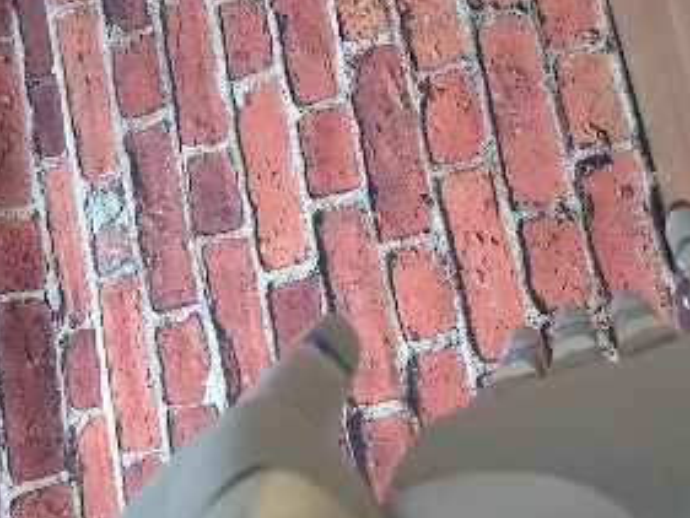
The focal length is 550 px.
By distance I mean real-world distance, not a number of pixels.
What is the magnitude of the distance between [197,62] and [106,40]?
122mm

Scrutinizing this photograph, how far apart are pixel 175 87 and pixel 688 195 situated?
1.788 ft

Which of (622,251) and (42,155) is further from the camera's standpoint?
(42,155)

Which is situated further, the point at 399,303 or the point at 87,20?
the point at 87,20

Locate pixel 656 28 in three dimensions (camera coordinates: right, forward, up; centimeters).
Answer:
(22.5, 34.9, 15.5)

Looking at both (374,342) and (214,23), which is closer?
(374,342)

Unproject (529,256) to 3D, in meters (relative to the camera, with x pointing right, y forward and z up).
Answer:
(0.178, 0.502, 0.002)

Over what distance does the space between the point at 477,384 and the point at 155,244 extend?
379 millimetres

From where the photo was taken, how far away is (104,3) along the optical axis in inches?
27.91

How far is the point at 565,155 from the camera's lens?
490mm

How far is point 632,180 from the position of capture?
0.466m

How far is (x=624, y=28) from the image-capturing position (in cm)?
44.2

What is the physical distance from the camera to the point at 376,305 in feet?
1.839

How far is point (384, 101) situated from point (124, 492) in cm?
47.6

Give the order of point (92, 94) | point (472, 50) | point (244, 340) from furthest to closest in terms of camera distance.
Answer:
point (92, 94), point (244, 340), point (472, 50)

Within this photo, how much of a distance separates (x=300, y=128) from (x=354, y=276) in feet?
0.509

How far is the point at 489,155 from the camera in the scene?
1.706ft

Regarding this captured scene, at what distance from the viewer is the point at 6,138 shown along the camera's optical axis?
76.2 cm

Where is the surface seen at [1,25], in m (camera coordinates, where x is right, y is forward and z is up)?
(-0.397, 0.780, 0.262)

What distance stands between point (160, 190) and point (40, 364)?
0.763 feet

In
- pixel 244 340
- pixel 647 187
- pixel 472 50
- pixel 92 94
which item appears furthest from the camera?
pixel 92 94

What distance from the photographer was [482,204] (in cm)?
52.1

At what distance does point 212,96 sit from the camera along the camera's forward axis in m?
0.645
